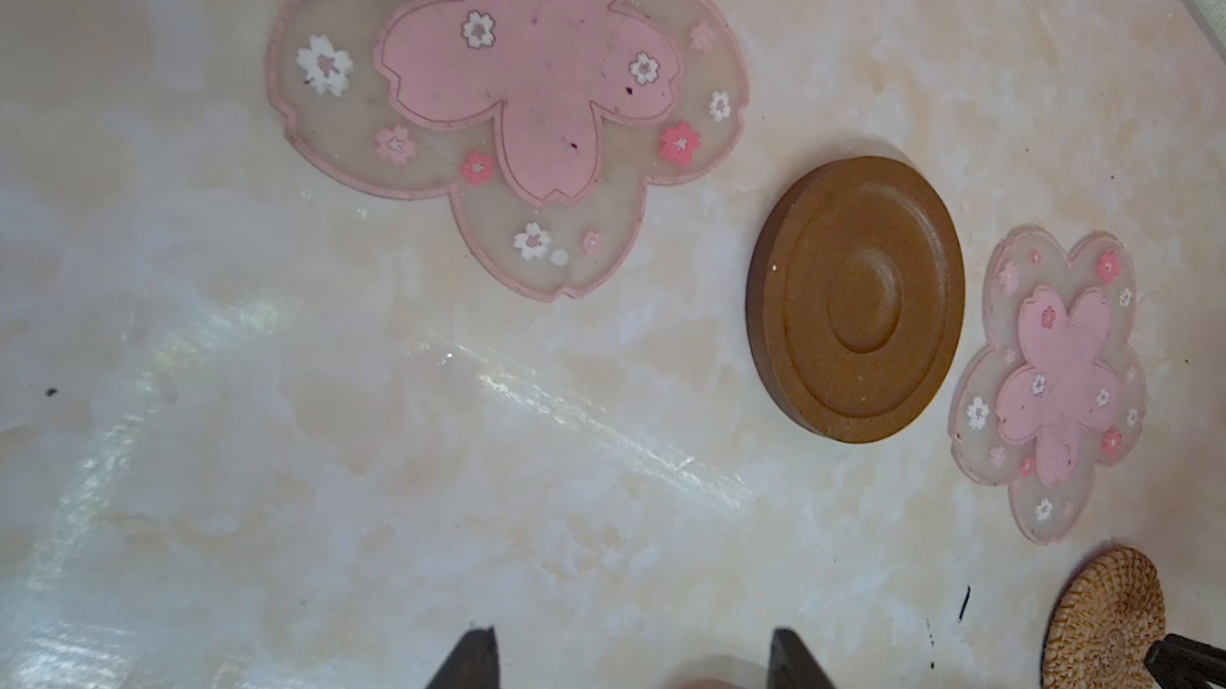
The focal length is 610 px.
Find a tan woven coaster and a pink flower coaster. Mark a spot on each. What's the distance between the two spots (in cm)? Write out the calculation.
Tan woven coaster: pixel (1104, 629), depth ~ 34.3 cm
Pink flower coaster: pixel (1049, 396), depth ~ 31.5 cm
Gap across the image ~ 13.5 cm
Depth gap = 34.3 - 31.5 = 2.8 cm
Straight-line distance = sqrt(gap across the image**2 + depth gap**2) = sqrt(13.5**2 + 2.8**2) = 13.8 cm
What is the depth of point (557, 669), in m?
0.22
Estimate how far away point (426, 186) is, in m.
0.19
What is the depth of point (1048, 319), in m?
0.31
